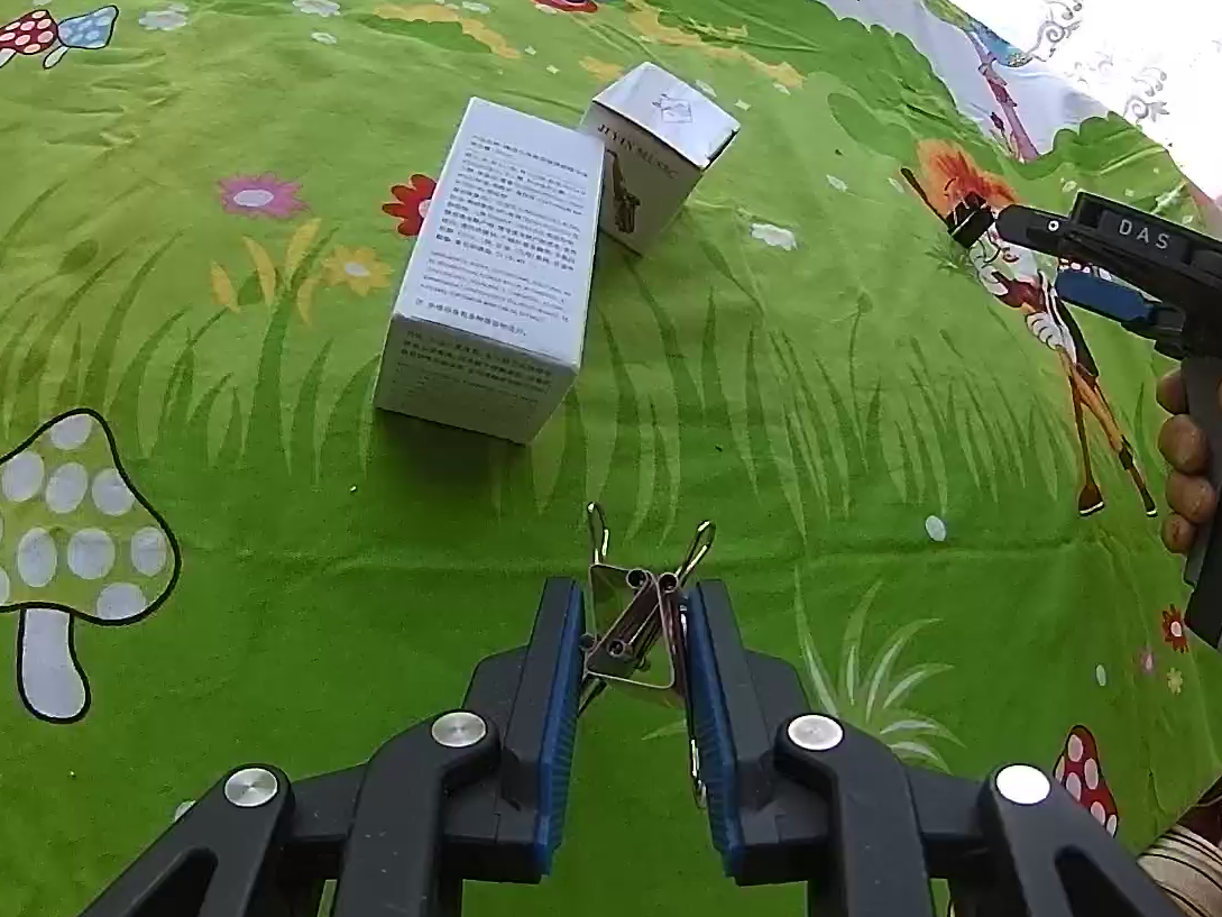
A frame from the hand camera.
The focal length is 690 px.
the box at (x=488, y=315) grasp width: 4 centimetres
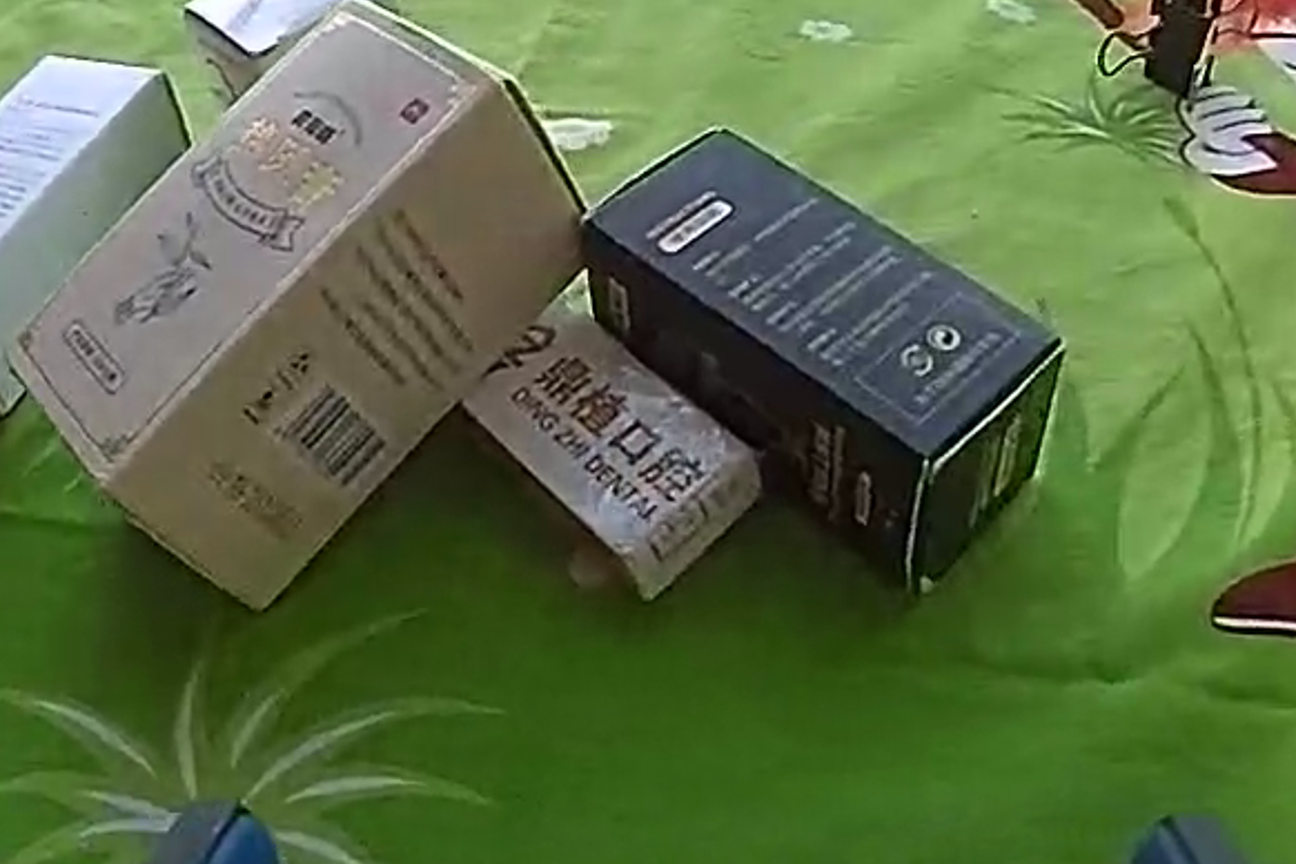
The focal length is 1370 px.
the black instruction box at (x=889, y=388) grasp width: 4 centimetres
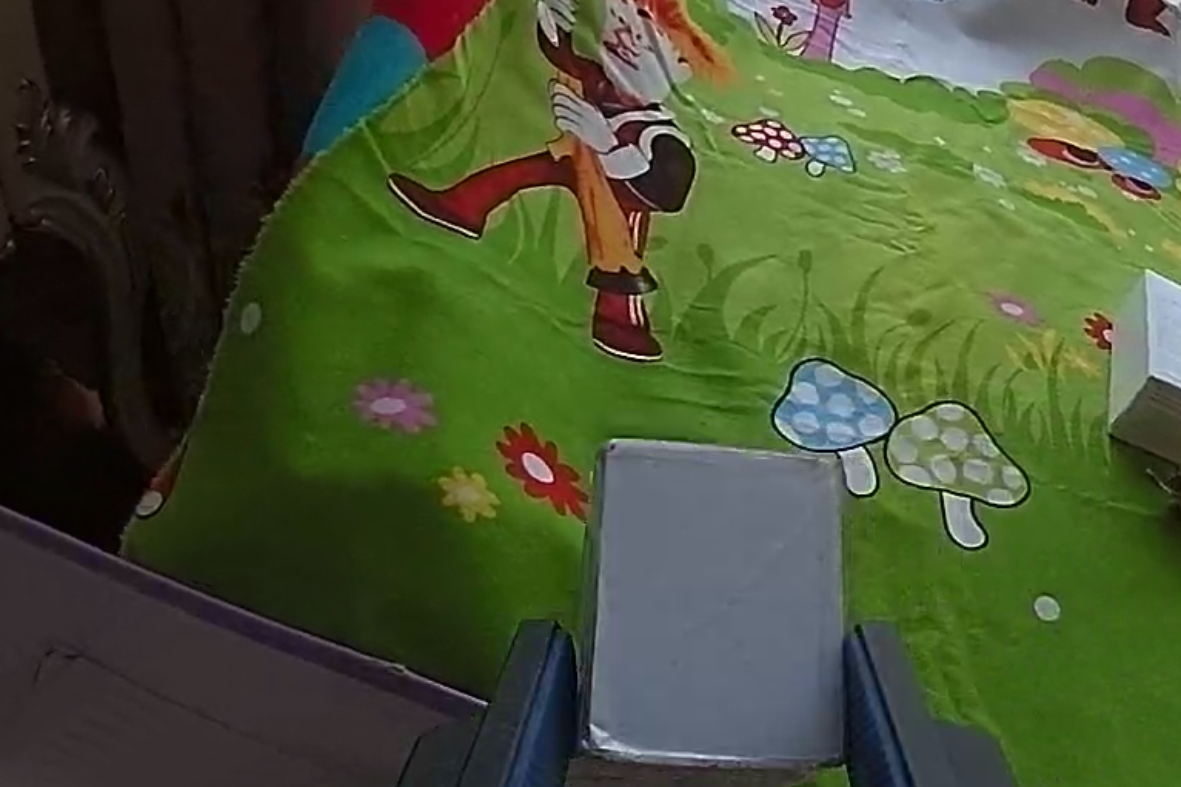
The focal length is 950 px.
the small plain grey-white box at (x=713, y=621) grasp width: 3 centimetres
